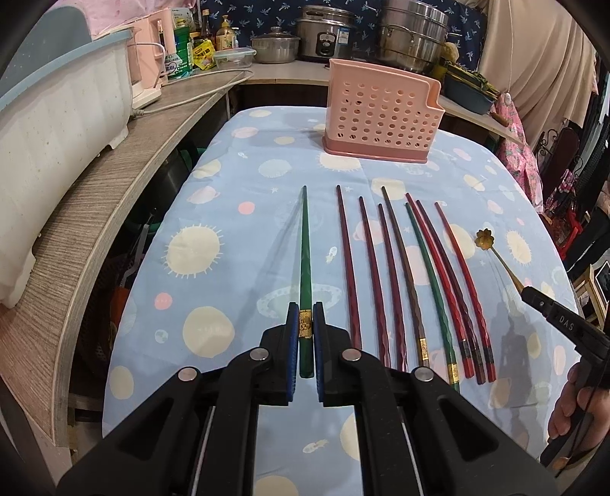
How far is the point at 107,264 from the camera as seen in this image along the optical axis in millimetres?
400

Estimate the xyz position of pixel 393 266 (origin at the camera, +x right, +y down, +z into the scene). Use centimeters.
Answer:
(8.8, 2.0, 22.3)

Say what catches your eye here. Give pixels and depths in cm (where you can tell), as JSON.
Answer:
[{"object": "pink perforated utensil holder", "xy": [379, 114], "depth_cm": 28.4}, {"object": "green chopstick", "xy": [305, 244]}, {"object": "wooden counter", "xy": [114, 183], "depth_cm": 19.5}, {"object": "spoon", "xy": [485, 237], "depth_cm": 24.4}, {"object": "white-and-blue dish rack", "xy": [57, 114]}, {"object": "blue planet-print cloth", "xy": [228, 213], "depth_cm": 25.8}]

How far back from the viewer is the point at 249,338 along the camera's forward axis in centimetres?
18.0

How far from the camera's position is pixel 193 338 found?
0.570ft

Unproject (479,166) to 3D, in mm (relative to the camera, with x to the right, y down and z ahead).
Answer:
(371, -172, 379)

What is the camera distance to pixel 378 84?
245mm

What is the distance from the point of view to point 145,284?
0.20 m

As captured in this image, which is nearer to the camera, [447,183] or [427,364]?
[427,364]

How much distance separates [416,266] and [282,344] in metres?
0.19

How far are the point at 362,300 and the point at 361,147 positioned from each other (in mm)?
241

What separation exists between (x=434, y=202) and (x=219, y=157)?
12.82 inches

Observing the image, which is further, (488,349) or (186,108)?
(186,108)

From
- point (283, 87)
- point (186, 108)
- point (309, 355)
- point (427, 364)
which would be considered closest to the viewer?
point (309, 355)

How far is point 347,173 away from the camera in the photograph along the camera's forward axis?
31.2cm

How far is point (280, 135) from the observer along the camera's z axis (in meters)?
0.37

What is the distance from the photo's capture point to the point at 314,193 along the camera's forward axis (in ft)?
0.93

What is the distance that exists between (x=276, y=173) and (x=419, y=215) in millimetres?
196
